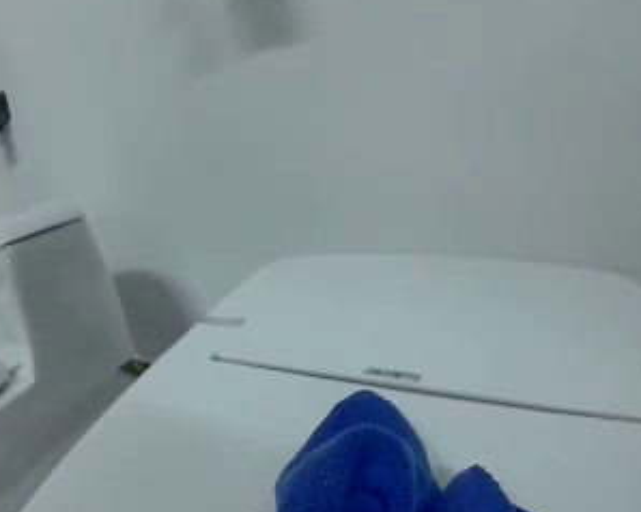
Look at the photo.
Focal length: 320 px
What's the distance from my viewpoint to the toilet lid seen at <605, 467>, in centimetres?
Looks like 9.6 cm.
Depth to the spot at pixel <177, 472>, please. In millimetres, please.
Estimated at 139 mm.
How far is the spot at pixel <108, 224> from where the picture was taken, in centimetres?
The camera is 80.4 cm from the spot at pixel <108, 224>.
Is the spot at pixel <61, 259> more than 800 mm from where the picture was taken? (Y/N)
N
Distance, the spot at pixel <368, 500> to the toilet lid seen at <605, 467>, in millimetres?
Around 124 mm, point to point.
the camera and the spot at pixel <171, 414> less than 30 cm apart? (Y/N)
Y
